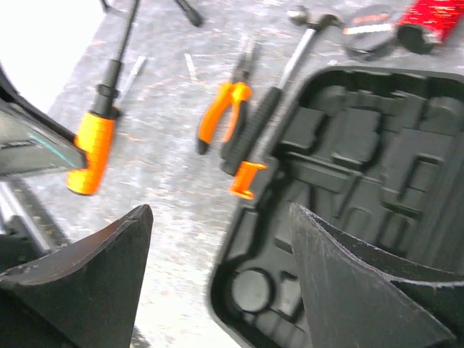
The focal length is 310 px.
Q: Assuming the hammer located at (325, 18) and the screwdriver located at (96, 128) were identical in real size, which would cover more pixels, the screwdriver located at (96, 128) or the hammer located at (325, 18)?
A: the screwdriver
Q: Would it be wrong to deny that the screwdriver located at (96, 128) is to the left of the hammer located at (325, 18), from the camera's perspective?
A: yes
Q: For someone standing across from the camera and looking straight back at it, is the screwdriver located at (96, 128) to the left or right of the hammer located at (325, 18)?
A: right
